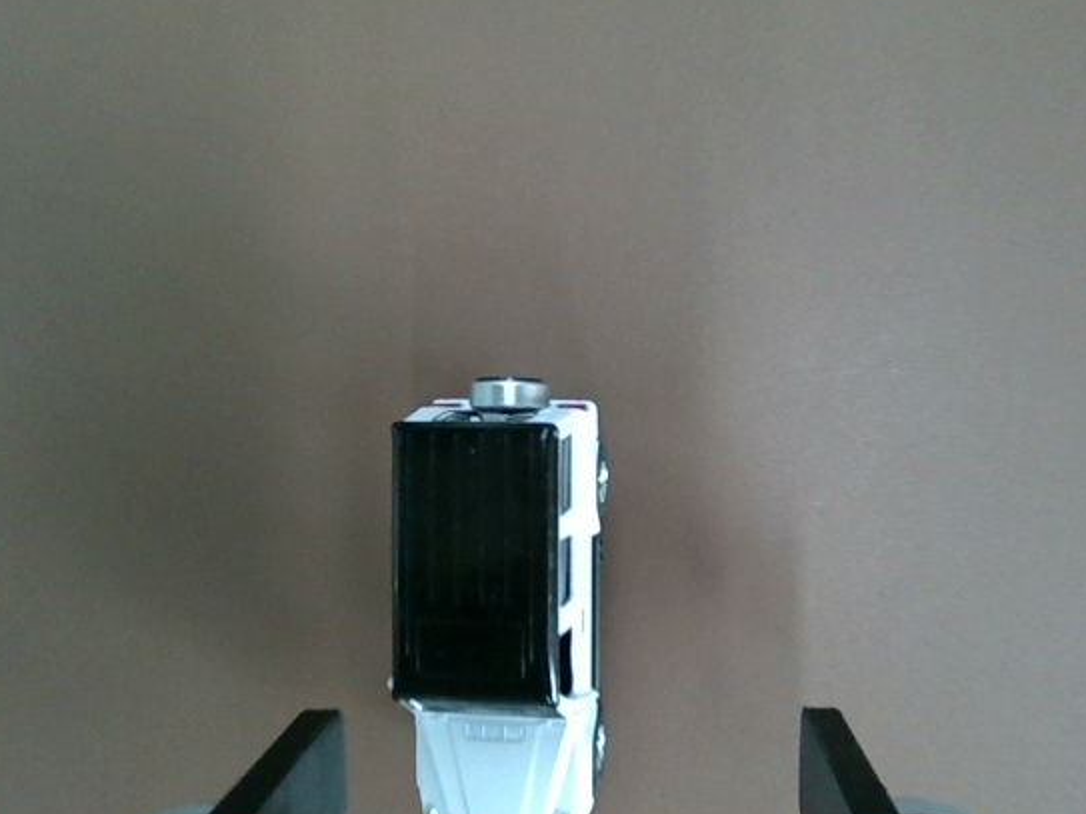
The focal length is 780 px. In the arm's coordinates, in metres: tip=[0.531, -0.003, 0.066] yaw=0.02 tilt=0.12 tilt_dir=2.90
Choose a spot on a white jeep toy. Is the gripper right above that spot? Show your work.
White jeep toy: at (495, 623)
Spot straight below the gripper: (616, 620)
Gap right in the image ≈ -0.025 m
Gap up in the image ≈ 0.013 m
Image right, in the arm's axes = (cos(yaw), sin(yaw)) = (cos(0.02), sin(0.02)) = (1.000, 0.020)
Image up, in the arm's axes = (-sin(yaw), cos(yaw)) = (-0.020, 1.000)
Move = gap right · image right + gap up · image up = -0.025 · (1.000, 0.020) + 0.013 · (-0.020, 1.000) = (-0.025, 0.012) m
Goal = tip + move = (0.531, -0.003) + (-0.025, 0.012) = (0.506, 0.009) m
Distance to move = √((-0.025)² + 0.012²) = 0.028 m
Lined up (within 0.02 m)? 0.028 ≥ 0.02, so no
